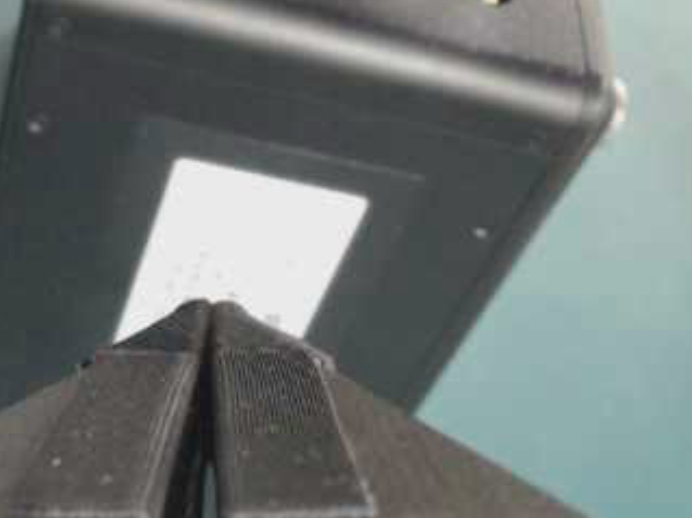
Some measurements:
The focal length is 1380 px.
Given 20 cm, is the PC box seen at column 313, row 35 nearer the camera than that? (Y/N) N
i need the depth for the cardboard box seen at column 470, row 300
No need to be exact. no cardboard box in view
